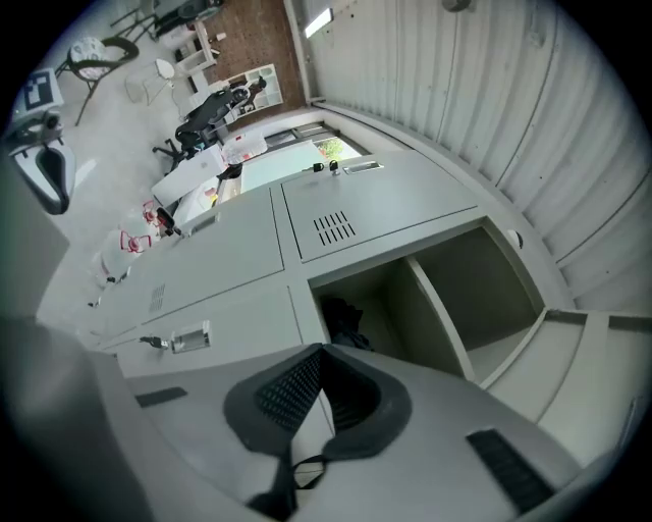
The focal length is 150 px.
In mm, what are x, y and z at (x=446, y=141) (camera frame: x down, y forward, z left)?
(-1118, 965, -1104)

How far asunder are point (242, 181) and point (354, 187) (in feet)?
7.351

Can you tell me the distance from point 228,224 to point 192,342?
25.4cm

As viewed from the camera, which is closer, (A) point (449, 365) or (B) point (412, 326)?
(A) point (449, 365)

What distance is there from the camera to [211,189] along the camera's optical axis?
1.580 m

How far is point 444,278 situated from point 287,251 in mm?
431

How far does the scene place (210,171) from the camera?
1177 mm

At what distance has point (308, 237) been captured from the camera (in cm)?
26.9

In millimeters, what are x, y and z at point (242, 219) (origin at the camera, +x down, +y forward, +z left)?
(-100, 318, 187)

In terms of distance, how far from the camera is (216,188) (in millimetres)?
1829

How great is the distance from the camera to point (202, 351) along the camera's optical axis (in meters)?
0.187

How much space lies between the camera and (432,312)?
0.773 ft

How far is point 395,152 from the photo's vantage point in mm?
398

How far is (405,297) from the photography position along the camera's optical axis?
30.2 centimetres

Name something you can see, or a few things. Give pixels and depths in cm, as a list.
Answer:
- open locker [433,311]: 23.3 cm
- umbrella [346,318]: 31.8 cm

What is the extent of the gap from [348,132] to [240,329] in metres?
2.851

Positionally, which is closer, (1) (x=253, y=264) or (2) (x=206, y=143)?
(1) (x=253, y=264)
